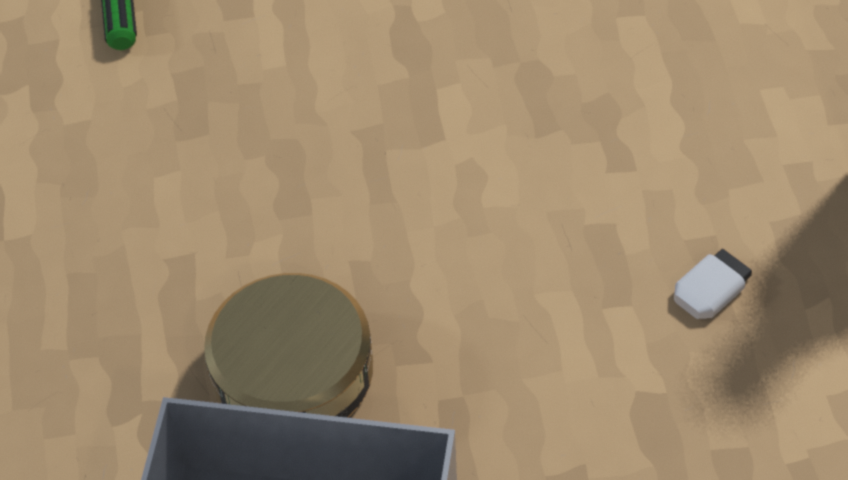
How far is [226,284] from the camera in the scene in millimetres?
1005

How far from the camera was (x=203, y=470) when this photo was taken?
0.935 metres

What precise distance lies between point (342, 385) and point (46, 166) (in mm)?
247

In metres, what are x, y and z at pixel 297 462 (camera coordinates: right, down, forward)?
(-0.062, 0.110, 0.914)

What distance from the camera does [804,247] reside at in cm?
100.6

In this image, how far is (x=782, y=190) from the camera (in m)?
1.029

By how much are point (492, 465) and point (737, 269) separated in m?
0.174

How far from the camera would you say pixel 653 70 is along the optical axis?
1.084 m

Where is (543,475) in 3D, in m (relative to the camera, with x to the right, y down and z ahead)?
(0.060, 0.118, 0.930)

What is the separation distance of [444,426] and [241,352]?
111 millimetres

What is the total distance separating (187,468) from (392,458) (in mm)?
112

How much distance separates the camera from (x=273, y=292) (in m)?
0.958

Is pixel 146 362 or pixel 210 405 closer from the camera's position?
pixel 210 405

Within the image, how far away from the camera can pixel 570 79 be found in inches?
42.60

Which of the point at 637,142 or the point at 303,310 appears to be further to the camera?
the point at 637,142

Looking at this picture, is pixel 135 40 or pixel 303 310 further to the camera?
pixel 135 40

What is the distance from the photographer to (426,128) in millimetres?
1064
